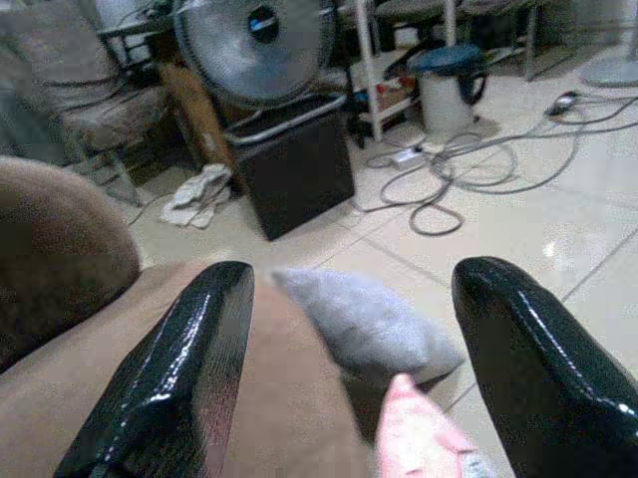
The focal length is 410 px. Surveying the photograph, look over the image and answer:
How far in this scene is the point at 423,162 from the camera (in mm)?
1533

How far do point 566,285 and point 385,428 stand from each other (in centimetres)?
71.7

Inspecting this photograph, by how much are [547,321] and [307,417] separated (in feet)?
1.275

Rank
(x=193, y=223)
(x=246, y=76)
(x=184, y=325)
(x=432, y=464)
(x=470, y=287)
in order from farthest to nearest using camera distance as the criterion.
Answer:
(x=193, y=223), (x=246, y=76), (x=432, y=464), (x=470, y=287), (x=184, y=325)

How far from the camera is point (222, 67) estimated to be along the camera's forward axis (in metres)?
1.169

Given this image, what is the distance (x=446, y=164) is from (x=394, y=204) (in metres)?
0.291

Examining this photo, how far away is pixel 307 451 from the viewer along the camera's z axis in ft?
1.262

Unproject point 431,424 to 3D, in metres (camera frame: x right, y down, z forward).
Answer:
(0.116, 0.194, 0.422)

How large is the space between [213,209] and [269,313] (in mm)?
1114

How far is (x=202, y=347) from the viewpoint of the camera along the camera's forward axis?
66 millimetres

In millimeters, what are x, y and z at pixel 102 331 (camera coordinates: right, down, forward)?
(-315, 135, 589)

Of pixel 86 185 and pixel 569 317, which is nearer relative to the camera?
pixel 569 317

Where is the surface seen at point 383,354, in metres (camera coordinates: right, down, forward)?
(0.086, 0.156, 0.548)

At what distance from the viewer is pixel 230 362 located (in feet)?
0.269

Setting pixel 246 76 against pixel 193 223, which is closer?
pixel 246 76

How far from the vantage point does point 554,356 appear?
0.206ft

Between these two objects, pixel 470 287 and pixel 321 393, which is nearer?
pixel 470 287

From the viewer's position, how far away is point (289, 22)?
1.186 metres

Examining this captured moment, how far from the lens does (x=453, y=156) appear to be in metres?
1.514

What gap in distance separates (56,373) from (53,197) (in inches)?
9.81

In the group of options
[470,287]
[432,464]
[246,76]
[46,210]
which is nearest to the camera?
[470,287]

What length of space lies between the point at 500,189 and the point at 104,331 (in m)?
1.162

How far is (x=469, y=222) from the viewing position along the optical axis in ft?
3.898
